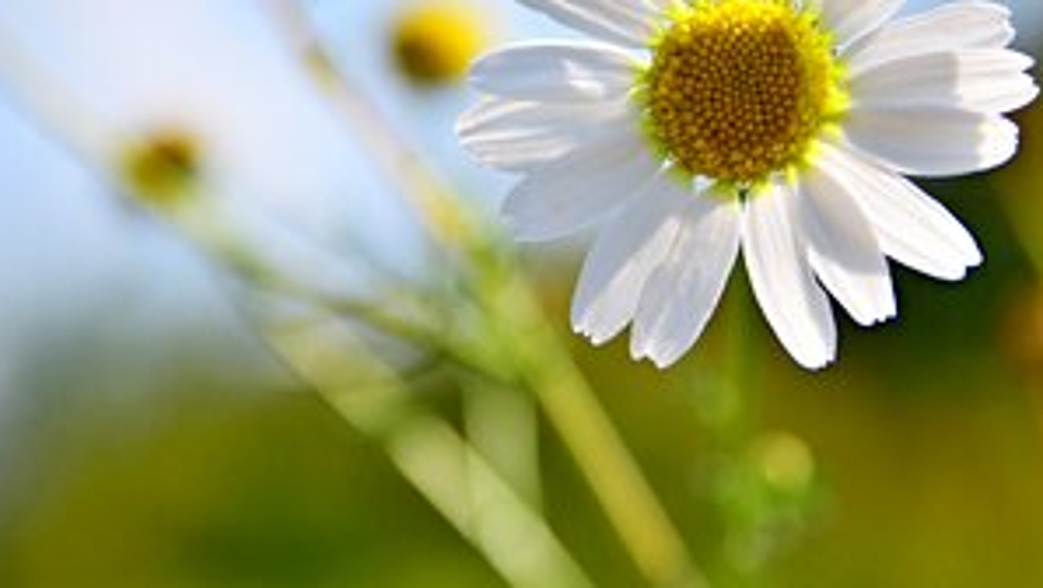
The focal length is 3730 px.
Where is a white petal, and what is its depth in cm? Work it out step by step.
Position in the image: (785, 278)
Edge pixels: (757, 190), (817, 365)
Size in the image = √((817 - 757)² + (365 - 190)²) = 185 px
Actual size ≈ 1.1 cm
Distance = focal length · actual size / size in the image = 3730 · 1.1 / 185 = 22.2 cm
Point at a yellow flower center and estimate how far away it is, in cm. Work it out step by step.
Position in the image: (740, 85)
Edge pixels: (649, 124), (831, 50)
Size in the image = √((831 - 649)² + (124 - 50)²) = 196 px
Actual size ≈ 1.2 cm
Distance = focal length · actual size / size in the image = 3730 · 1.2 / 196 = 22.8 cm
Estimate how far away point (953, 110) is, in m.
0.208
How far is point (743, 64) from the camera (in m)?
0.236
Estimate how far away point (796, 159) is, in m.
0.229
